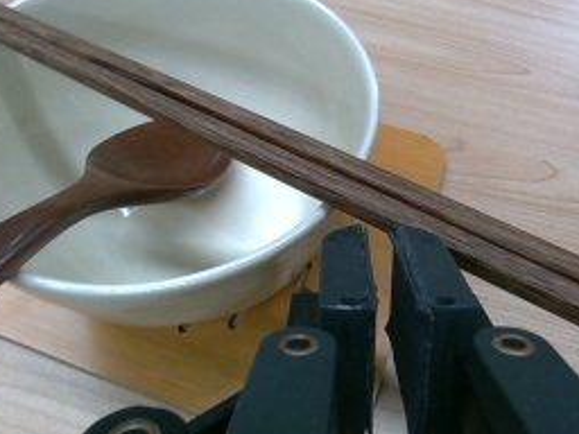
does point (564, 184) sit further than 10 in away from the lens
no
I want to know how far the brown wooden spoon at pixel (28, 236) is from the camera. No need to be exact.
4 in
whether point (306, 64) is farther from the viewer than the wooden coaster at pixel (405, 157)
no
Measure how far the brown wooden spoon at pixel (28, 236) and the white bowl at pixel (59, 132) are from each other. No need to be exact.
3 in
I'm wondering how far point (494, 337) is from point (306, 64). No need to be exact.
5 in
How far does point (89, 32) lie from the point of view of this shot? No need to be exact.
7 in
